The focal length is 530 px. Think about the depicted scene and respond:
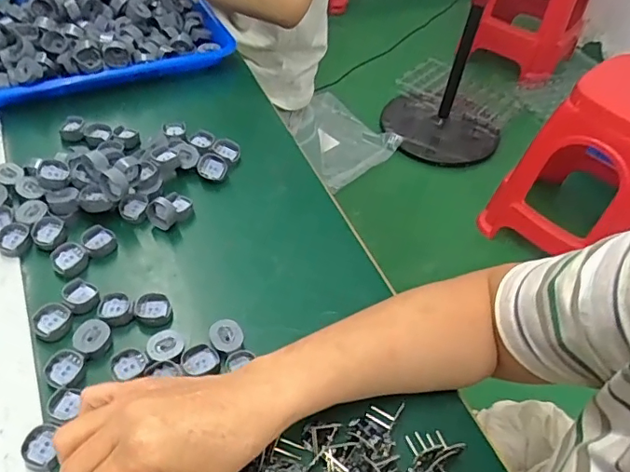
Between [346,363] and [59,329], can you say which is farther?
[59,329]

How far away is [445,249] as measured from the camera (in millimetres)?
1546

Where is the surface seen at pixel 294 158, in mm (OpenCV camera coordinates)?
(-23, -81, 570)

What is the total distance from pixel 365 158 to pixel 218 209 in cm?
122.6

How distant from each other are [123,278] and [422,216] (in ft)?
3.992

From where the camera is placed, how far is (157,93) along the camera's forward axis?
0.626 m

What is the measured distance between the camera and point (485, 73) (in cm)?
208.3

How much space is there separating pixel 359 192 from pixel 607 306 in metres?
1.260

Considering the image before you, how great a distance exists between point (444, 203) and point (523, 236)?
23.3 cm

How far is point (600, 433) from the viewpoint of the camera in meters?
0.335

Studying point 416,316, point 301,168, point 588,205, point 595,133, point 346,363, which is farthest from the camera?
point 588,205

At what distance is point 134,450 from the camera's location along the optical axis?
0.267m

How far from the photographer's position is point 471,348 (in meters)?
0.389

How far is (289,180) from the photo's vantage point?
0.544 metres

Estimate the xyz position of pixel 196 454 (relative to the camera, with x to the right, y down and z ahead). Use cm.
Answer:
(-6.6, 12.1, 28.0)

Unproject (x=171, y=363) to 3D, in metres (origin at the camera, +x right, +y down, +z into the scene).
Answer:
(-0.108, 0.096, 0.385)

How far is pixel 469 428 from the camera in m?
0.392

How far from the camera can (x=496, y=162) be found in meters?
1.677

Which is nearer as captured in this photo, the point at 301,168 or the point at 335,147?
the point at 301,168

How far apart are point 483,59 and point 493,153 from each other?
0.530 m

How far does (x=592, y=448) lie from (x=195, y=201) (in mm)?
377

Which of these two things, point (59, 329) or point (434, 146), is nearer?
point (59, 329)

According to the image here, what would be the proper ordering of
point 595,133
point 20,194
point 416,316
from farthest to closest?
1. point 595,133
2. point 20,194
3. point 416,316
